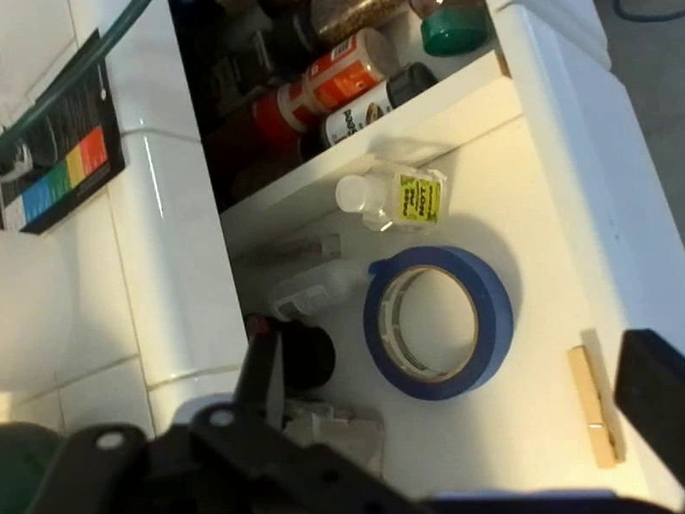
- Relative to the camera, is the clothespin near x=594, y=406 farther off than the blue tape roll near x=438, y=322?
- no
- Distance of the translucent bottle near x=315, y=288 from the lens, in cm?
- About 48.5 cm from the camera.
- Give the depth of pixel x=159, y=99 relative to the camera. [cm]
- The depth is 41.2 cm.
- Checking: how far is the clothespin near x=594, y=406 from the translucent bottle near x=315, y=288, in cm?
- Just about 21.4 cm.
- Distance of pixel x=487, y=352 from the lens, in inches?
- Roughly 15.8 in from the viewpoint.
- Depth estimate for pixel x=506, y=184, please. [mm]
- 418 mm or so.
